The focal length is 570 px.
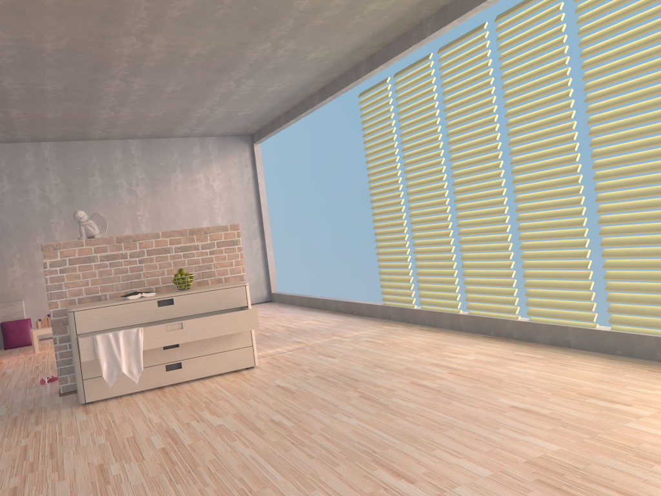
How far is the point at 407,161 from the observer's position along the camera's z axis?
16.4 feet

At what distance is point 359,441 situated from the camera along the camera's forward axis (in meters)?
2.42

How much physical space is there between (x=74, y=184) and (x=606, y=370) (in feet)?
21.7

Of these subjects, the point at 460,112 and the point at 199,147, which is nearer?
the point at 460,112

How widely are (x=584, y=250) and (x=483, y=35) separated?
1.66 meters

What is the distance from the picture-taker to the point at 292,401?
314cm

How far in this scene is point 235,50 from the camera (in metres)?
4.67

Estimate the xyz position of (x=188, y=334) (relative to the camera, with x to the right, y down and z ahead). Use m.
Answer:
(-0.91, 0.56, 3.67)

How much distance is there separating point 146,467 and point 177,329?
1310 millimetres

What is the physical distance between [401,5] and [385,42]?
78 cm

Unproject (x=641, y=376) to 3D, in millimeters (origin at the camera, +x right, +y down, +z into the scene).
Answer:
(1545, 640, 2846)

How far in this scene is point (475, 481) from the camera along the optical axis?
1930 millimetres

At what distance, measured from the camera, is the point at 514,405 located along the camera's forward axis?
265 cm

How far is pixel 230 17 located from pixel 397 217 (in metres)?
2.24

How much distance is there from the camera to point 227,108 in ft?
21.7

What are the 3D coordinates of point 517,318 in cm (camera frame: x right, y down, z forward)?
(131, 50, 402)

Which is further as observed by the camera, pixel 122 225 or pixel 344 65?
pixel 122 225

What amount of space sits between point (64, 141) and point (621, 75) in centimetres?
655

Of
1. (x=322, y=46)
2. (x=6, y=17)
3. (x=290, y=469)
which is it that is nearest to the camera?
(x=290, y=469)

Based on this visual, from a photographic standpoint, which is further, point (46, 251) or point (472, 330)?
point (472, 330)

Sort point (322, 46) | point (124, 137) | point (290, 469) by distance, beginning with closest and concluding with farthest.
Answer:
point (290, 469), point (322, 46), point (124, 137)

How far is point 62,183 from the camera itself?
7.30m

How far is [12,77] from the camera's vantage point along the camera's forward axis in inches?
184
